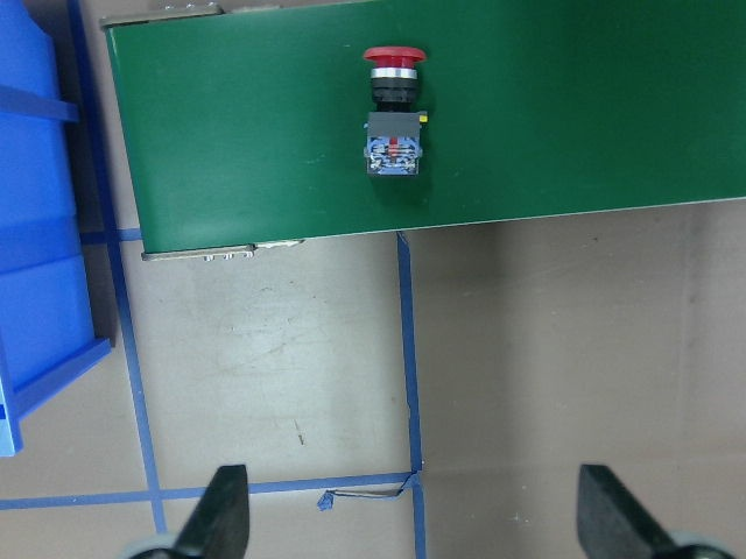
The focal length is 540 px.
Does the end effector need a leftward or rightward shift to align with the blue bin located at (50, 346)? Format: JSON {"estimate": "left"}
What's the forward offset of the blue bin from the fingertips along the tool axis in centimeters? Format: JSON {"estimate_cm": 23.0}
